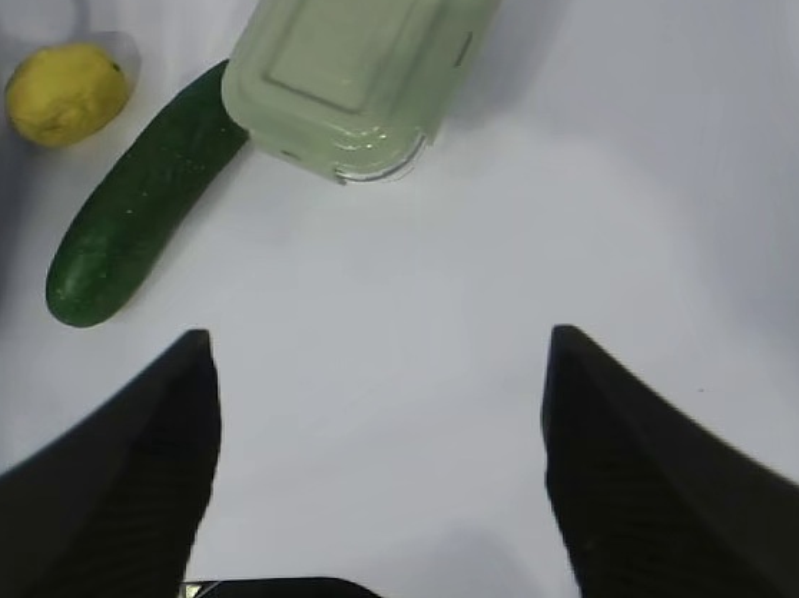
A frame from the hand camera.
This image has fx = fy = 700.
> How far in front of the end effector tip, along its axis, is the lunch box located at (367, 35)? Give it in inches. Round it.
That'd be 9 inches.
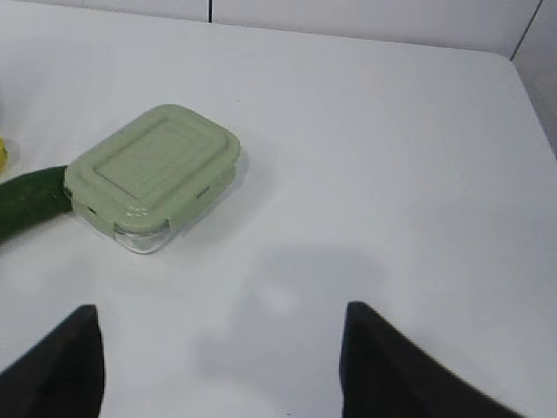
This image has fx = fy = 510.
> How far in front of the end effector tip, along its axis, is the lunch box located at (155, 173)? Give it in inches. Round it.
That'd be 12 inches.
